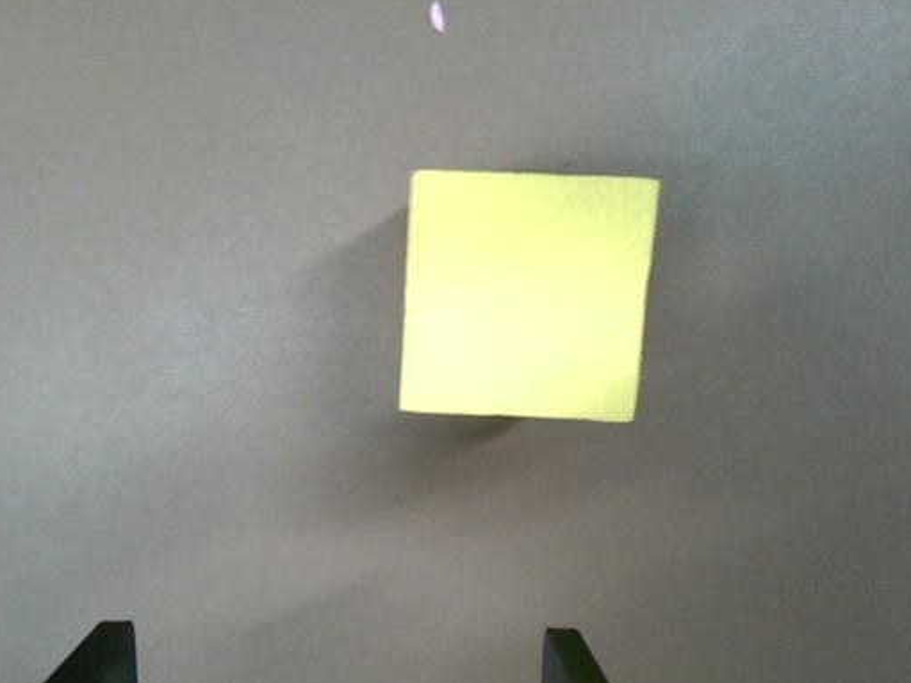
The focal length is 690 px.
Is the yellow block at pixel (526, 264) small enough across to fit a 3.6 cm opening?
No
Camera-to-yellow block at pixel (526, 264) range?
17.2 cm
